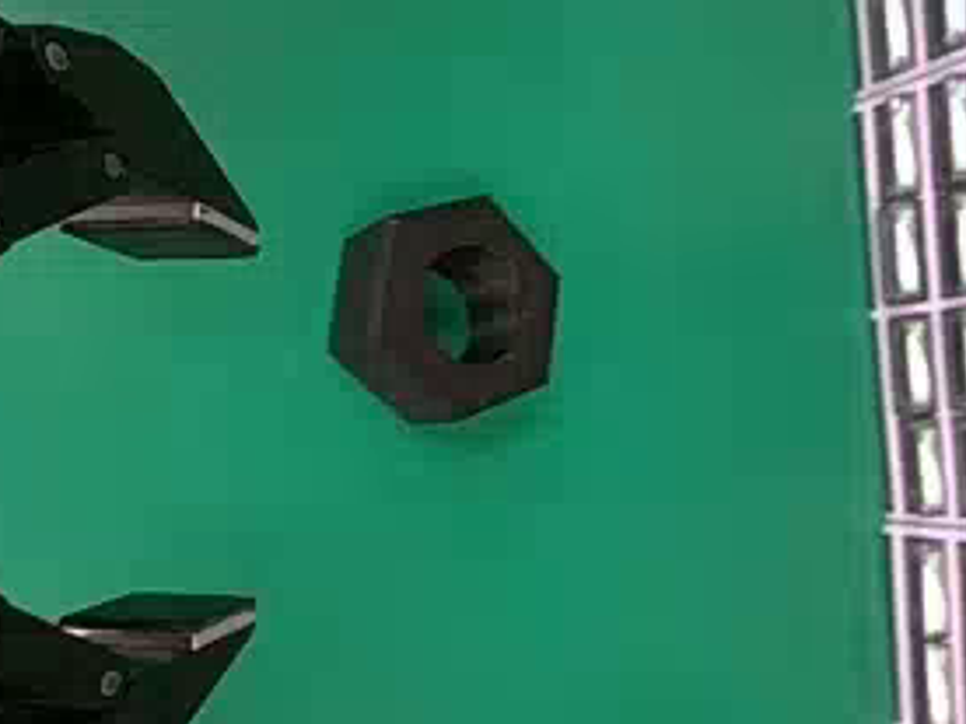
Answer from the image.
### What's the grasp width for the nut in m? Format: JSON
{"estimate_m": 0.094}

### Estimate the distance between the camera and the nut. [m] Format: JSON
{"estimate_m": 0.298}

